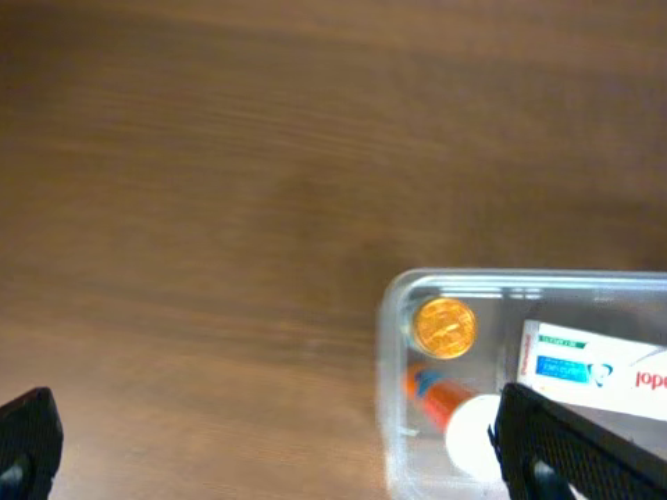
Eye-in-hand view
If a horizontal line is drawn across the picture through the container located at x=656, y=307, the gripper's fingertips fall below it.
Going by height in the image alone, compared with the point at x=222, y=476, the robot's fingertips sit higher.
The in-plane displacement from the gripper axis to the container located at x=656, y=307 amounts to 29.3 centimeters right and 12.1 centimeters down.
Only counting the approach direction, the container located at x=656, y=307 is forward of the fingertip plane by 22.4 centimeters.
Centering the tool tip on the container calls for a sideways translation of 29.3 centimeters right.
